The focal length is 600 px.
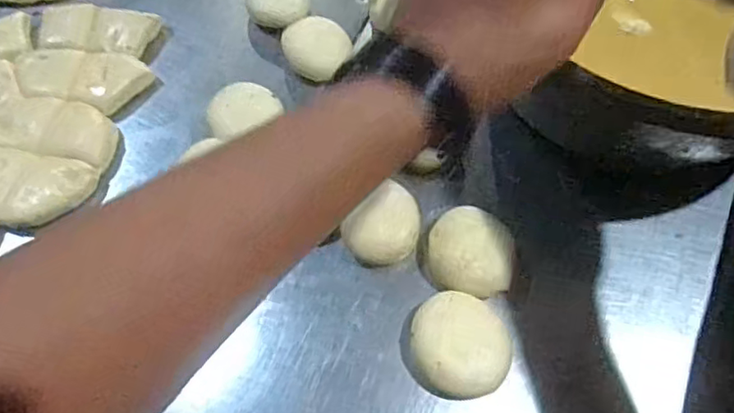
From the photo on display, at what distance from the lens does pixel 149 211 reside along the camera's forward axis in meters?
0.187

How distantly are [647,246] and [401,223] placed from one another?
0.171 metres

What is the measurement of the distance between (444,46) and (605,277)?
0.830 ft

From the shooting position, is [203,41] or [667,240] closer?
[667,240]

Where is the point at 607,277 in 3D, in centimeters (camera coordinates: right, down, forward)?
(16.2, 4.7, 42.3)

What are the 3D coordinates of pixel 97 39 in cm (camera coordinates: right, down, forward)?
(-23.5, -14.6, 50.4)

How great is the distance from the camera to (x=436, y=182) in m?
0.456

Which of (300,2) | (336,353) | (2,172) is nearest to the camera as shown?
(336,353)

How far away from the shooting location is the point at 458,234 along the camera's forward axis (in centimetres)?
40.8

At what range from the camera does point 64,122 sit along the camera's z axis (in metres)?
0.471

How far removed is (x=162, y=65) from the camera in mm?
507

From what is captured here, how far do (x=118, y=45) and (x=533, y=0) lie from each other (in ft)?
1.275

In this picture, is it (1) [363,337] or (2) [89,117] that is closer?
(1) [363,337]

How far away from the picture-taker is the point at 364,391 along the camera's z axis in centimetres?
38.9

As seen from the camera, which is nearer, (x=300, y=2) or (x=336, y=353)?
(x=336, y=353)

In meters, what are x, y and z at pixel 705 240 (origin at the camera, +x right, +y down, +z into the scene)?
(0.233, 0.023, 0.437)

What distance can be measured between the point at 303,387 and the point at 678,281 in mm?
261

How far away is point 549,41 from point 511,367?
0.219 meters

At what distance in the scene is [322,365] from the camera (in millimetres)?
396

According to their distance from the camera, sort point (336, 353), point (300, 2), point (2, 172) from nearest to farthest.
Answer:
point (336, 353)
point (2, 172)
point (300, 2)

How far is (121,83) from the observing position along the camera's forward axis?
48.6 centimetres

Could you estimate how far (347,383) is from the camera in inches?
15.40
